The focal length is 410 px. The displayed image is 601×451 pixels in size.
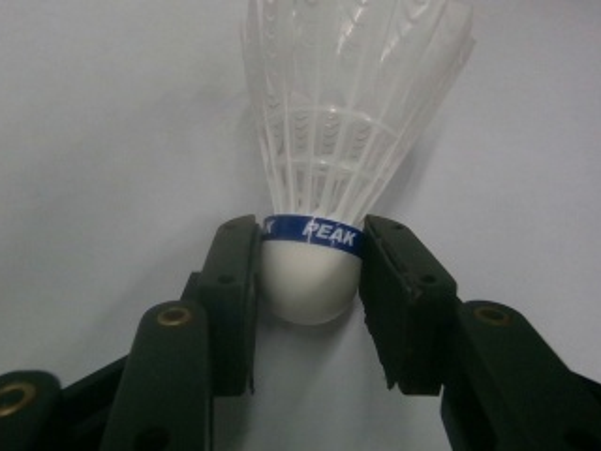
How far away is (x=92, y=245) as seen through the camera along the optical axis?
0.109 m

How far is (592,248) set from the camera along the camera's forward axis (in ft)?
0.473

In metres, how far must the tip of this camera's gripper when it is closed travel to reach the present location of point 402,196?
0.044

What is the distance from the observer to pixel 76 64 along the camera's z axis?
0.135 m

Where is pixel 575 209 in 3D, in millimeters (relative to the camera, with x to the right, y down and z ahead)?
(97, -6, 151)

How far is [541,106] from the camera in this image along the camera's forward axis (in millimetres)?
175

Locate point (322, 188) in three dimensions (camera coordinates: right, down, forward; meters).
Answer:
(0.005, -0.008, 0.091)

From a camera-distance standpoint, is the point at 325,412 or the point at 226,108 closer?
the point at 325,412

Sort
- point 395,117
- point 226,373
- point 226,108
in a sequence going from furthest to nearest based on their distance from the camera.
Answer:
point 226,108 > point 395,117 > point 226,373

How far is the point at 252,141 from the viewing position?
5.37 inches

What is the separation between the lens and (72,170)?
0.118 metres

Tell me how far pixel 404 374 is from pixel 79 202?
0.319ft

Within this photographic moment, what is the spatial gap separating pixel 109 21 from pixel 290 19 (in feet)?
0.310

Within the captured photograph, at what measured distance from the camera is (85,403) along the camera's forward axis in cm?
6.0

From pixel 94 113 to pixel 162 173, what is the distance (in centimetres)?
3.2

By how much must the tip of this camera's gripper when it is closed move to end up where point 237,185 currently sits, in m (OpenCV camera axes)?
(-0.021, -0.020, 0.014)

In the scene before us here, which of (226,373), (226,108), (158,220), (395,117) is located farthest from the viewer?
(226,108)

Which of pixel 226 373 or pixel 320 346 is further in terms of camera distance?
pixel 320 346

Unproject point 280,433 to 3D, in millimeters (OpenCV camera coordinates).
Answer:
(-5, 50, 97)

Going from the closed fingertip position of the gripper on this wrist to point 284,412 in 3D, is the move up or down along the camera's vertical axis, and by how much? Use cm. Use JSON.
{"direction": "down", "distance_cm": 3.8}

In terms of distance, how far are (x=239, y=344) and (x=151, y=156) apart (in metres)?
0.078

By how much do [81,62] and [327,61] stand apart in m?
0.096

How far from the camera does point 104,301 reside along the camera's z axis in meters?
0.103

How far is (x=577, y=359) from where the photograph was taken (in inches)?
4.88

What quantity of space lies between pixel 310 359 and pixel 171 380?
0.058 meters

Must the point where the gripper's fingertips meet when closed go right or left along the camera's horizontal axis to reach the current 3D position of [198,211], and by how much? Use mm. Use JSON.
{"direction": "left", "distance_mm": 32}

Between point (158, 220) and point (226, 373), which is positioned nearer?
point (226, 373)
